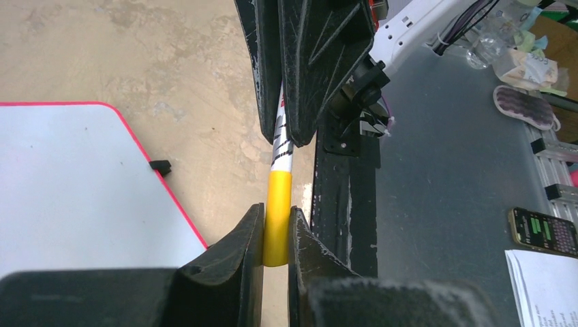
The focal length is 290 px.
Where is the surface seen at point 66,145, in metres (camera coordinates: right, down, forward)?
(-0.284, -0.026, 0.362)

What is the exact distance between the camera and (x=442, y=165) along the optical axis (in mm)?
587

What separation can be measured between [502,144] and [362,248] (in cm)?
44.4

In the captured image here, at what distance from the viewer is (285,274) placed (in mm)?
437

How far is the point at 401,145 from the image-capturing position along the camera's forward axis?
23.00 inches

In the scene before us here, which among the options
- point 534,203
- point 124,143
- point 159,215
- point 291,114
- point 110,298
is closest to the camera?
point 110,298

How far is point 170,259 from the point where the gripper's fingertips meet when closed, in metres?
0.271

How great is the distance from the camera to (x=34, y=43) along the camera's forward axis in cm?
49.8

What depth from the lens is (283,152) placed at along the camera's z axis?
0.137 meters

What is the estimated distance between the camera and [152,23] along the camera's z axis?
1.889 feet

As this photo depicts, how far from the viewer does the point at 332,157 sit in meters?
0.535

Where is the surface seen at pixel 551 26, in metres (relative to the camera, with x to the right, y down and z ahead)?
(1.036, -0.561, 1.165)

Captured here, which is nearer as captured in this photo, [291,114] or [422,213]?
[291,114]

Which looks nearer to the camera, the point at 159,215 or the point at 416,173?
the point at 159,215

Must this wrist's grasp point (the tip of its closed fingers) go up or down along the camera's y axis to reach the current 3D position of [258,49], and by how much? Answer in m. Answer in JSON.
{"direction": "up", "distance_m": 0.079}

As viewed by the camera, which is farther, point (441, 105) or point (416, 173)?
point (441, 105)

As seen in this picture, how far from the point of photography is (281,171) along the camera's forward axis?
5.29 inches

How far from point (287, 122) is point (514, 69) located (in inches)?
32.35

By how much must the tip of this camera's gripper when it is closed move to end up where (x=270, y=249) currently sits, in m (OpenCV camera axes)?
(-0.002, 0.011, -0.025)

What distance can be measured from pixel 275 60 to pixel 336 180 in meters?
0.397

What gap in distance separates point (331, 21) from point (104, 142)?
0.380 m

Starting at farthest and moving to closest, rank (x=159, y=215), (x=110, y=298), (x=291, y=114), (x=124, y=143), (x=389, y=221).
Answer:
(x=389, y=221)
(x=124, y=143)
(x=159, y=215)
(x=291, y=114)
(x=110, y=298)

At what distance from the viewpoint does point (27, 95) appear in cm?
45.8

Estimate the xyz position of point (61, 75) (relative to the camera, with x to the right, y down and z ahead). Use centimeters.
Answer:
(-38.9, -15.2, 48.5)

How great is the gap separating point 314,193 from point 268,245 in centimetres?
38.2

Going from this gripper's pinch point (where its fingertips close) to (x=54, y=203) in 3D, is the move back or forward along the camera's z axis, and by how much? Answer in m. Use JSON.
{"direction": "forward", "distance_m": 0.166}

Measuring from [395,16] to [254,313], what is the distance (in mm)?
454
